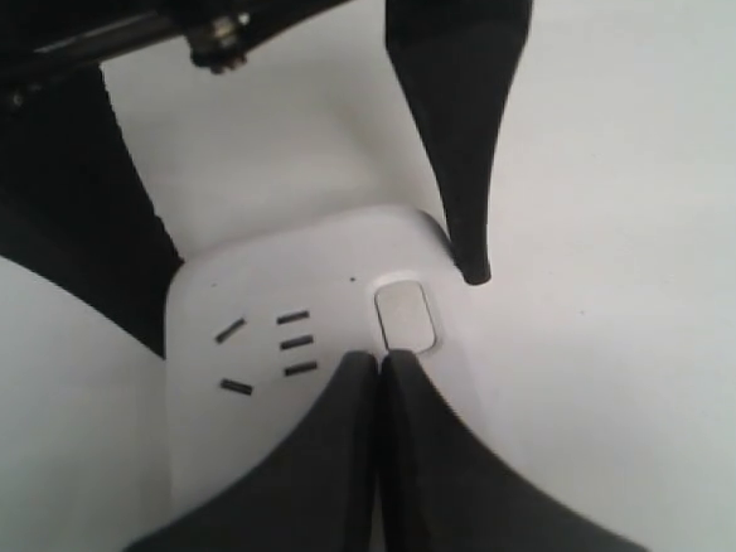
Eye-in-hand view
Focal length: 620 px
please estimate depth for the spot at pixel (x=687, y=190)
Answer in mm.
About 166 mm.
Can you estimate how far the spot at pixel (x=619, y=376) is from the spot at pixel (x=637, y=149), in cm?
About 6.6 cm.
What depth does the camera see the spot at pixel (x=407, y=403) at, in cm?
About 9.5 cm.
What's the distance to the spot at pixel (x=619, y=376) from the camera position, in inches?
About 5.8 in.
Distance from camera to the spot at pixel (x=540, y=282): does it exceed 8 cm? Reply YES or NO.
YES.
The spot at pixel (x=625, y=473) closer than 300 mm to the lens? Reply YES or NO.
YES.
